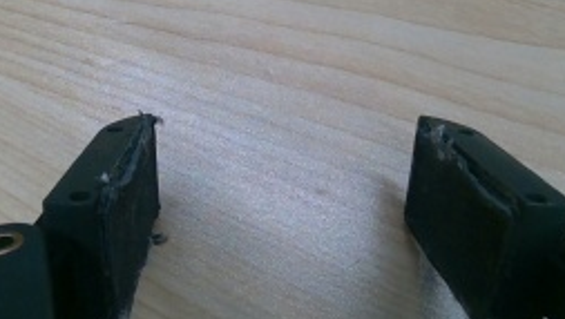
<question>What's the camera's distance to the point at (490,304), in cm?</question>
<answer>I'd estimate 7.5cm.</answer>
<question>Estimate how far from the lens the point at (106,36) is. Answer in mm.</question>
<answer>126mm.</answer>
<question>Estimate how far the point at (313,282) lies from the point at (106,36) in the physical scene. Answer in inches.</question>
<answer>The distance is about 3.3in.</answer>
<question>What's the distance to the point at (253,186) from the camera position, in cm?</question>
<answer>It's 11.0cm away.</answer>
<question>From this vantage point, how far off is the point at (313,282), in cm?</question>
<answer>Close to 10.2cm.</answer>
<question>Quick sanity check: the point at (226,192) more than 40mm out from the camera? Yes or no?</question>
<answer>Yes.</answer>
